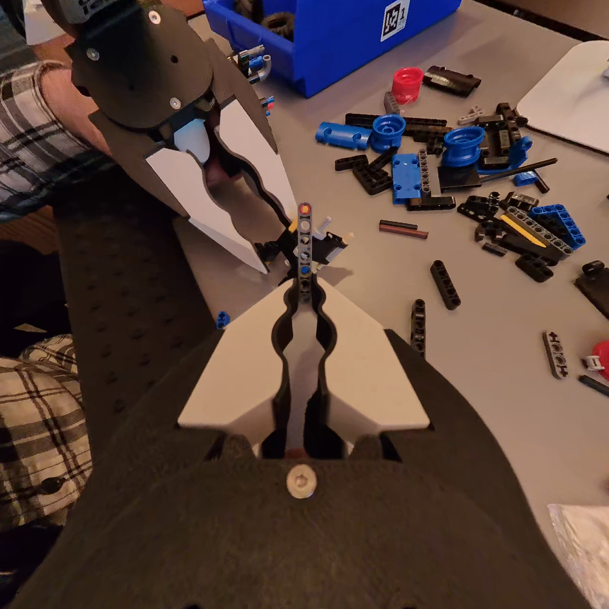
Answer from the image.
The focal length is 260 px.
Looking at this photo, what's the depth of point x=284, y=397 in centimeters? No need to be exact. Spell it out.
Seven centimetres
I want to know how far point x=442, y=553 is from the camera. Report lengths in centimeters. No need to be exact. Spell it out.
Four centimetres
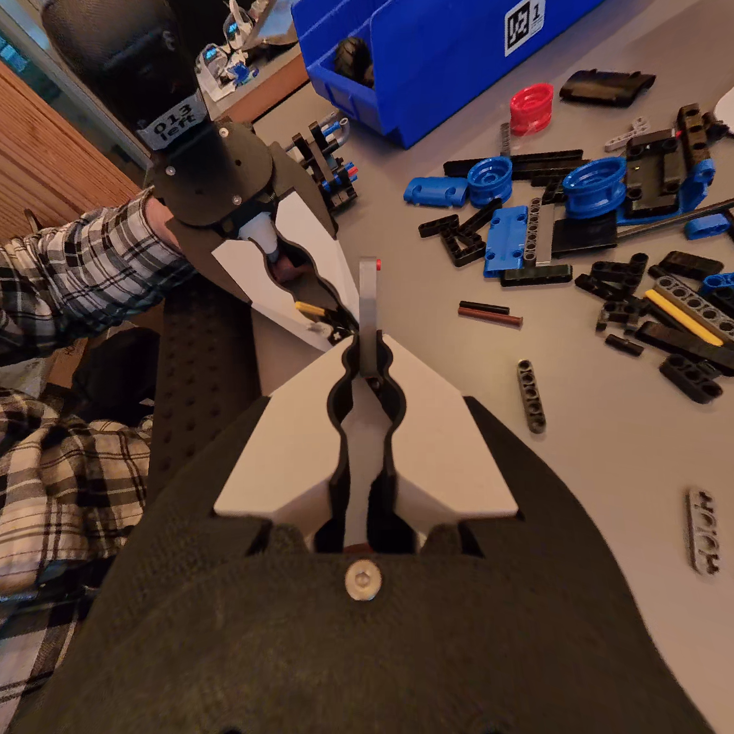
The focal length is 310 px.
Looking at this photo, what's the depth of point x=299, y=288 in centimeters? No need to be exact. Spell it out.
Twenty-nine centimetres
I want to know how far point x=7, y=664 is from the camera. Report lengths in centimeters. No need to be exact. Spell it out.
Sixteen centimetres
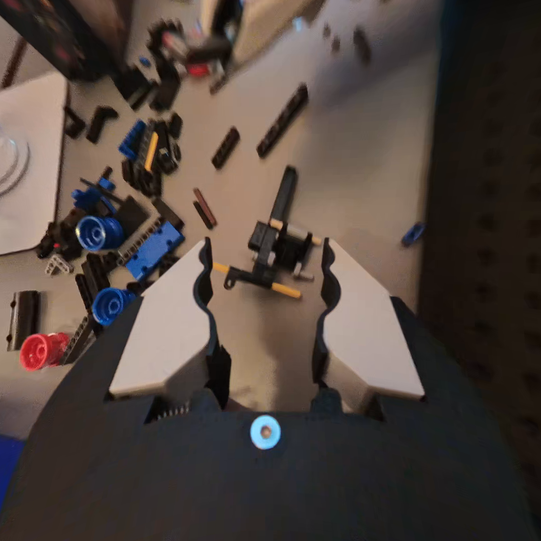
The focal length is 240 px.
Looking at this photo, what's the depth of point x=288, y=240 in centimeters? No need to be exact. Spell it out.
Seventeen centimetres
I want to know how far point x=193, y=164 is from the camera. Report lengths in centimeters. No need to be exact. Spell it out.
Twenty-three centimetres
